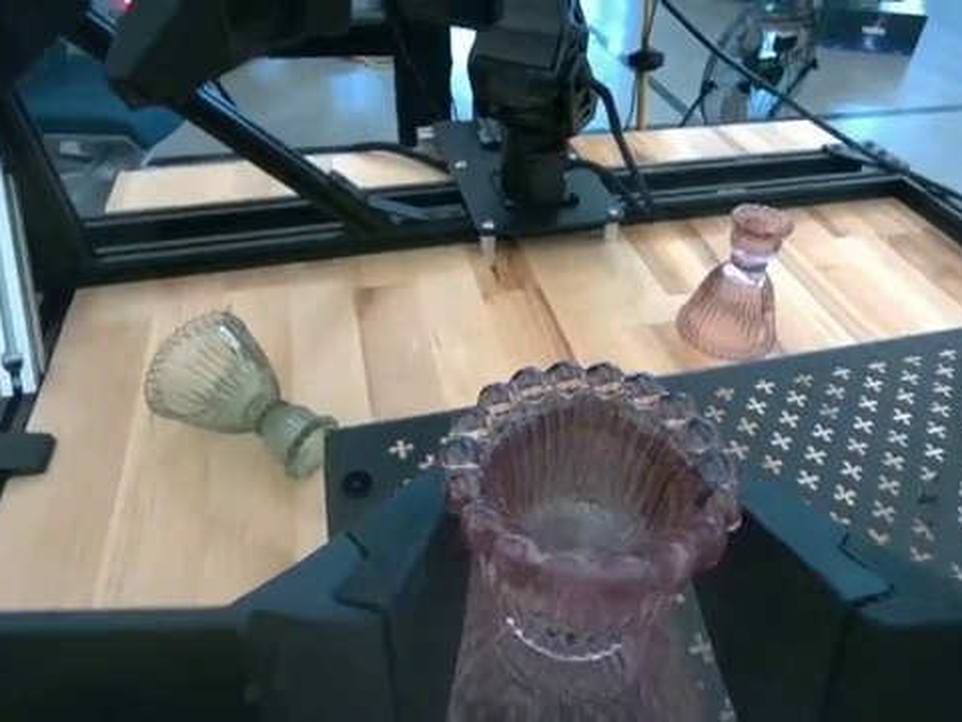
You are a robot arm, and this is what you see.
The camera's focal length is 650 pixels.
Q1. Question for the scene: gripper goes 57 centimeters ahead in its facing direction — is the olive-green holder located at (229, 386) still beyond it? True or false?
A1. false

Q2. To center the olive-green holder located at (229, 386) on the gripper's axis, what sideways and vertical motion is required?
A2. 170 millimeters left / 80 millimeters down

